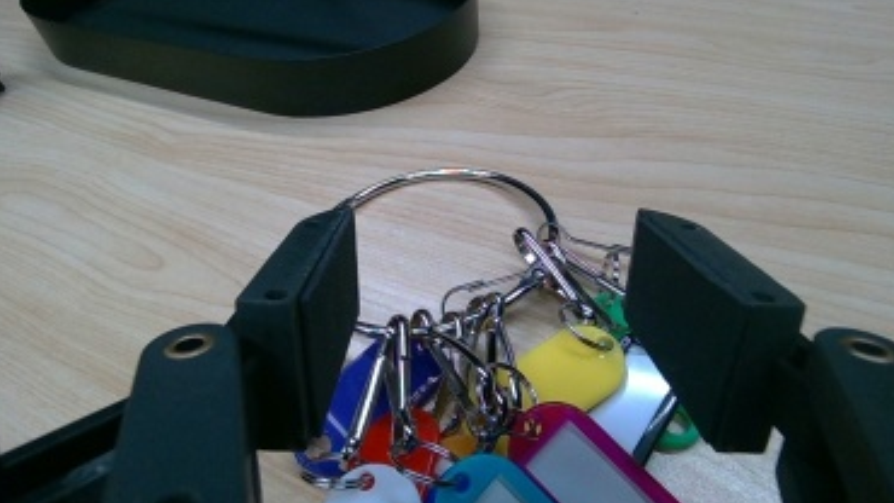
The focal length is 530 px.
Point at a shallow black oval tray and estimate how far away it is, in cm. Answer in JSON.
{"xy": [286, 30], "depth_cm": 32.2}
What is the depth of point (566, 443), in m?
0.117
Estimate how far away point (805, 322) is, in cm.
15.6
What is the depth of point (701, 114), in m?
0.231
